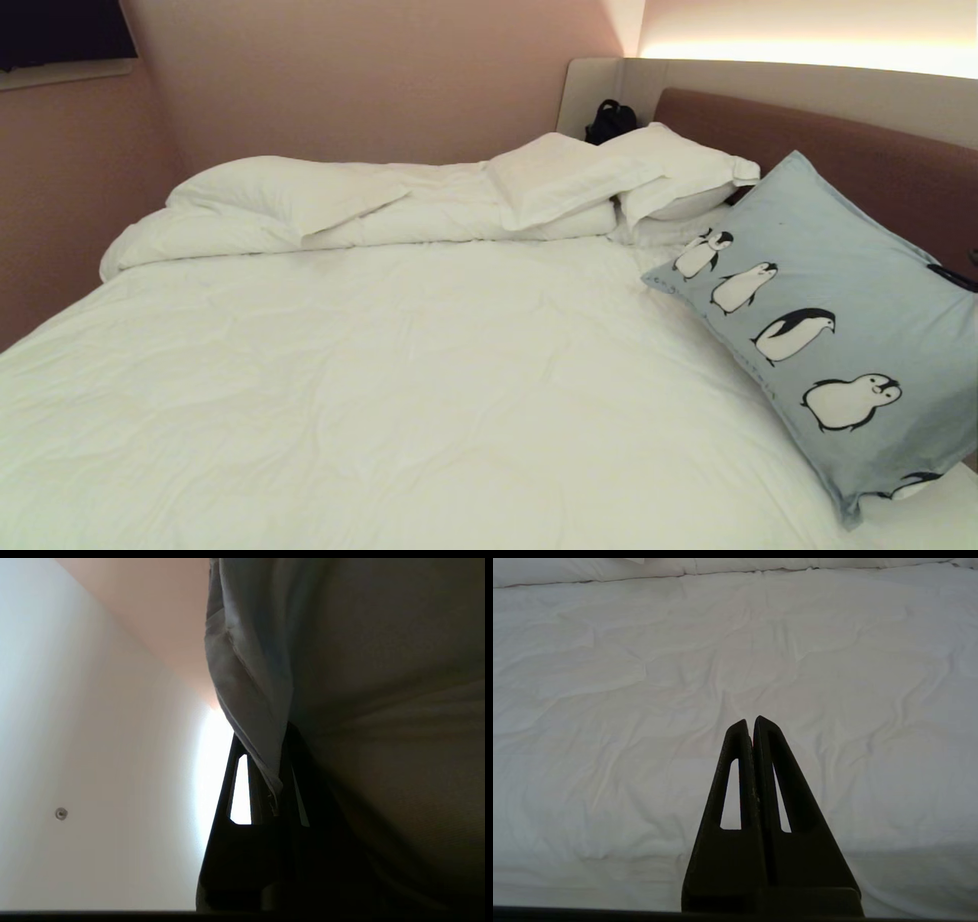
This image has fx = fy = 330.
> How far back from the lens is the white duvet located at (651, 685)? A rough figure will do.
610 millimeters
> What's the camera's distance to the spot at (929, 841)? A rough figure will do.
404 millimeters
> How far does the camera sit from the spot at (642, 806)? A rough figure will do.
415 millimeters
> Depth to the spot at (669, 820), please. A rough figure will do.
406 millimeters
> So how far away from us is the spot at (963, 671) in this picture? A rough figure will do.
644 millimeters
> How far off is the spot at (854, 709) from whoever took this picture? A rough figure will do.
555 millimeters
> Estimate the camera's range to the spot at (939, 902). A rough figure will do.
442 millimeters
> I'd like the distance from the camera to the spot at (678, 803). A rough figure will do.
415 millimeters
